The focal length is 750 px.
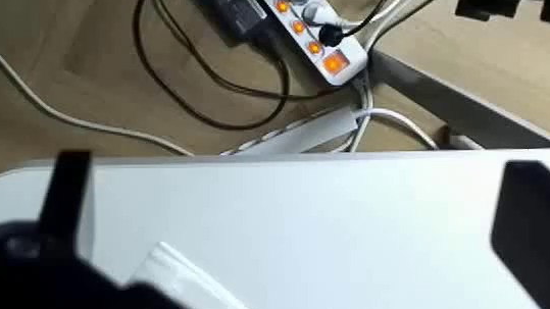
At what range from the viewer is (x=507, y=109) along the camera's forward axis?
1360mm

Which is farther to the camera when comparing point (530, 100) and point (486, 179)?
point (530, 100)

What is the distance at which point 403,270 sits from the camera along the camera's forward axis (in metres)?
0.557

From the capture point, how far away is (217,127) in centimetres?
130.1

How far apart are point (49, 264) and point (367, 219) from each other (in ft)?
1.467

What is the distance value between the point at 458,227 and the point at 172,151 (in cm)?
80.9

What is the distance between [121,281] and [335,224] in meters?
0.156

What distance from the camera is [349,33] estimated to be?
1251 mm

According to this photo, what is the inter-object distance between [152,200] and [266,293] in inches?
4.17

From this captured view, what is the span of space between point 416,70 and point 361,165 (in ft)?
1.961

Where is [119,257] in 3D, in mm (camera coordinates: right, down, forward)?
(-111, 74, 529)

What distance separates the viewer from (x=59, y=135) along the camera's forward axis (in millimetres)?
1272

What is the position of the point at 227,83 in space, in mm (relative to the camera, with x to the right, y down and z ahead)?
(-83, -123, 1285)

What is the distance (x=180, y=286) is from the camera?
538mm

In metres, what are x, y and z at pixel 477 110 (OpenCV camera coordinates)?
(0.226, -0.052, 0.902)

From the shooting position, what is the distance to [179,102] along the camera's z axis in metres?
1.282

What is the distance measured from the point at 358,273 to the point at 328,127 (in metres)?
0.741

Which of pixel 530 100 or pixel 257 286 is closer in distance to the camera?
pixel 257 286

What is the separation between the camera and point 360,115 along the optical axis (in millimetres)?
1295

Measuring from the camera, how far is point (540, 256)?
0.153 metres
